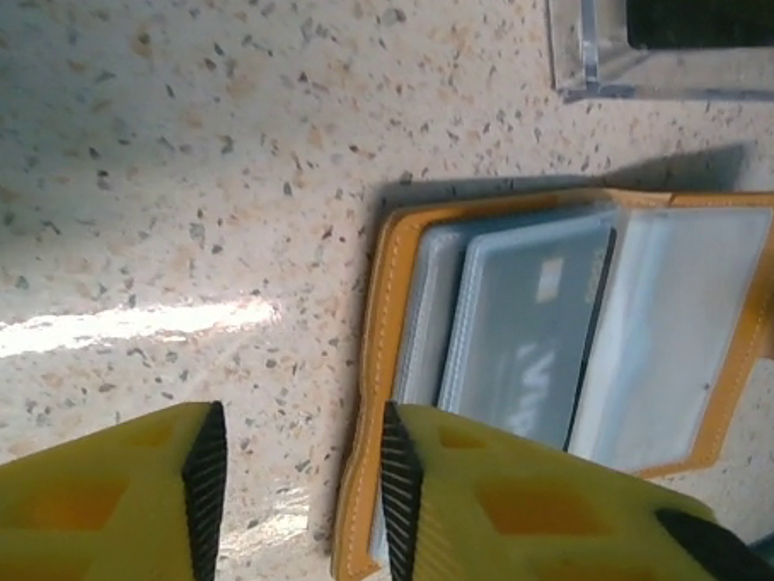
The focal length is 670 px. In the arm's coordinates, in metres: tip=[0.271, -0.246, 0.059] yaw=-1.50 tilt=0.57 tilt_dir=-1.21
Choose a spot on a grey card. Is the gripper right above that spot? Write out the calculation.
Grey card: pixel (525, 331)
Spot straight below the gripper: (178, 300)
Error right in the picture ≈ 0.085 m
Error up in the picture ≈ -0.023 m
Picture right, in the arm's axes = (cos(yaw), sin(yaw)) = (cos(-1.50), sin(-1.50)) = (0.071, -0.997)
Picture up, in the arm's axes = (-sin(yaw), cos(yaw)) = (0.997, 0.071)
Move = error right × picture right + error up × picture up = 0.085 × (0.071, -0.997) + (-0.023) × (0.997, 0.071) = (-0.017, -0.086) m
Target = tip + move = (0.271, -0.246) + (-0.017, -0.086) = (0.254, -0.332) m
Length of the move = √((-0.017)² + (-0.086)²) = 0.088 m
Lined up (within 0.02 m)? 0.088 ≥ 0.02, so no
